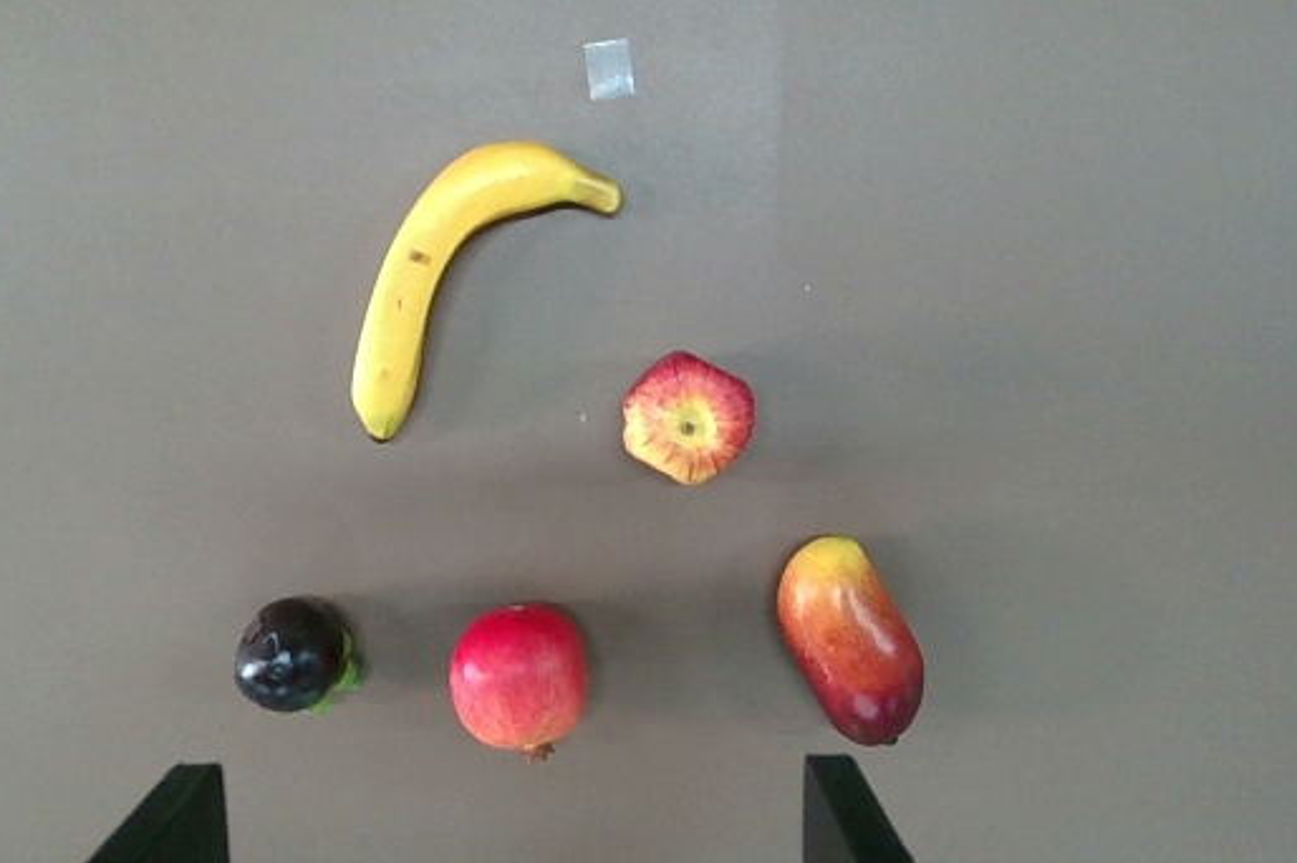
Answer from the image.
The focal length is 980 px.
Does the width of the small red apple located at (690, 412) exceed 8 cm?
no
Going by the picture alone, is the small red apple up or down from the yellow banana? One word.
down
